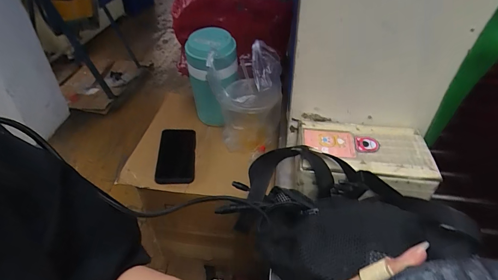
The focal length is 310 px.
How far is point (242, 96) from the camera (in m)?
0.616
